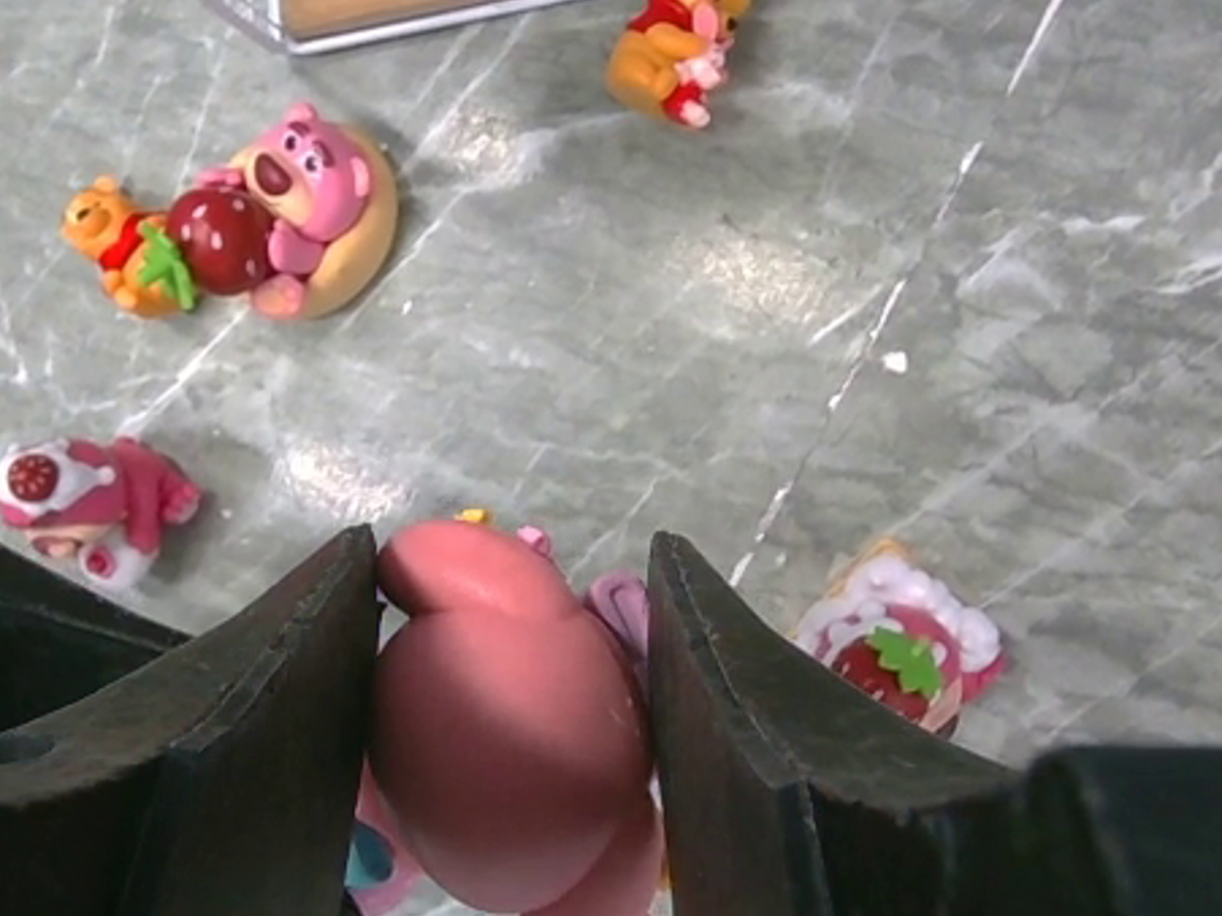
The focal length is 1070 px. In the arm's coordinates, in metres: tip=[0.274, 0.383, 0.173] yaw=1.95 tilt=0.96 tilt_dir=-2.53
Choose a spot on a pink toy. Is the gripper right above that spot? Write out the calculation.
Pink toy: at (508, 760)
Going straight down, the gripper lands at: (510, 559)
Gap right in the picture ≈ 0.008 m
Gap up in the picture ≈ -0.021 m
Picture right, in the arm's axes = (cos(yaw), sin(yaw)) = (cos(1.95), sin(1.95)) = (-0.370, 0.929)
Picture up, in the arm's axes = (-sin(yaw), cos(yaw)) = (-0.929, -0.370)
Move = gap right × picture right + gap up × picture up = 0.008 × (-0.370, 0.929) + (-0.021) × (-0.929, -0.370) = (0.017, 0.015) m
Target = tip + move = (0.274, 0.383) + (0.017, 0.015) = (0.291, 0.398) m
Length of the move = √(0.017² + 0.015²) = 0.023 m
Lined up (within 0.02 m)? 0.023 ≥ 0.02, so no
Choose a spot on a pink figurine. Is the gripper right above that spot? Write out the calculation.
Pink figurine: at (90, 502)
Going straight down, the gripper lands at: (510, 559)
Gap right in the picture ≈ -0.170 m
Gap up in the picture ≈ 0.004 m
Picture right, in the arm's axes = (cos(yaw), sin(yaw)) = (cos(1.95), sin(1.95)) = (-0.370, 0.929)
Picture up, in the arm's axes = (-sin(yaw), cos(yaw)) = (-0.929, -0.370)
Move = gap right × picture right + gap up × picture up = -0.170 × (-0.370, 0.929) + 0.004 × (-0.929, -0.370) = (0.059, -0.159) m
Target = tip + move = (0.274, 0.383) + (0.059, -0.159) = (0.333, 0.224) m
Length of the move = √(0.059² + (-0.159)²) = 0.170 m
Lined up (within 0.02 m)? 0.170 ≥ 0.02, so no
